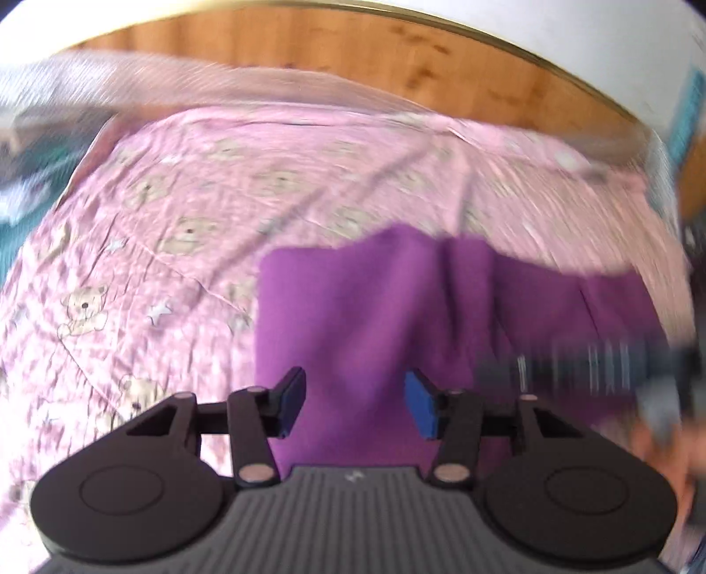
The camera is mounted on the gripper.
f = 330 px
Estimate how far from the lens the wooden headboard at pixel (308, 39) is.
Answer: 15.9 inches
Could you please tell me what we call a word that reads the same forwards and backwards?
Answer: A palindrome
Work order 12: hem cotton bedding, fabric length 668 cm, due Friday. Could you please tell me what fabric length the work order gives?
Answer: The work order gives a fabric length of 668 cm.
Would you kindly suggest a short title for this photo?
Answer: Purple Cloth on a Teddy Bear Sheet
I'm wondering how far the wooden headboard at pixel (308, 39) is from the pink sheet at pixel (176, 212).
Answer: 13.9 inches
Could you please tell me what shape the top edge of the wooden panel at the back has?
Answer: The top edge of the wooden panel is curved like a gentle arch.
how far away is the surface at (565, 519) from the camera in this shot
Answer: 1.6 inches
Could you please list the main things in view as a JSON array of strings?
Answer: ["purple cloth", "pink sheet with teddy bears", "wooden panel", "sheer netting", "black gripper", "hand"]
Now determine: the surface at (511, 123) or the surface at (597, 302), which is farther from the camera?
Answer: the surface at (511, 123)
